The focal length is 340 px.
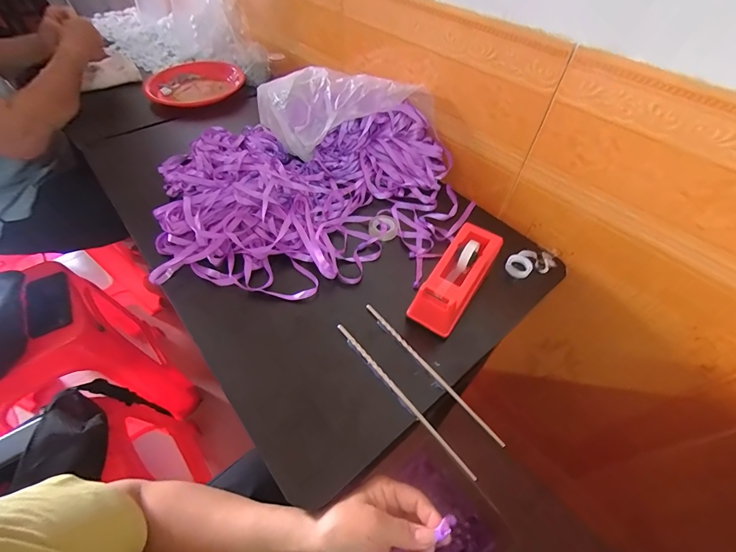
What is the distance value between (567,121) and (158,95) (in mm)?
953

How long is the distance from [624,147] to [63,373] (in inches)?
44.25

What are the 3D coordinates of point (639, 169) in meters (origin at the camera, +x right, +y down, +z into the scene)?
(0.346, -0.135, 0.435)

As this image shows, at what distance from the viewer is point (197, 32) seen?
1.01 meters

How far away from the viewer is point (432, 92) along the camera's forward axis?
2.018 ft

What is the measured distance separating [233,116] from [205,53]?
0.31 meters

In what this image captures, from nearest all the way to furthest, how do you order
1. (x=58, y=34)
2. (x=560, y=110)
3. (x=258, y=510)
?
(x=258, y=510) → (x=560, y=110) → (x=58, y=34)

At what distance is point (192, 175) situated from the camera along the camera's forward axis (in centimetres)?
57.3

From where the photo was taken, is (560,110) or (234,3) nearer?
(560,110)

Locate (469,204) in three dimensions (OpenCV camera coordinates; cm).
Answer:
(18.3, -12.9, 61.4)

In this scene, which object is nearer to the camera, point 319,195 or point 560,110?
point 560,110

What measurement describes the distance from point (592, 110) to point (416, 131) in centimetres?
28.9

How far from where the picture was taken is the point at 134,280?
4.176 feet

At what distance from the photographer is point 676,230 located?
1.468 feet

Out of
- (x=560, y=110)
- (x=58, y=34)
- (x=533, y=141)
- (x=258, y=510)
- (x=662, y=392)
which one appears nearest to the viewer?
(x=258, y=510)

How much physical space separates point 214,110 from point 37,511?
0.85 metres

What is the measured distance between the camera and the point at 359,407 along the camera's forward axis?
15.03 inches

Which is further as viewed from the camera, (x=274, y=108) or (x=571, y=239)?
(x=274, y=108)

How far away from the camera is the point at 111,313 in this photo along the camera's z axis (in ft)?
3.35

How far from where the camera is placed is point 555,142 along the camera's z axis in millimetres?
493

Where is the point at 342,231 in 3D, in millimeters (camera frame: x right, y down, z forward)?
(-43, -74, 570)

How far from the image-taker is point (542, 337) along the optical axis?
28.06 inches

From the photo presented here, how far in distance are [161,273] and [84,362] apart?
0.55 metres
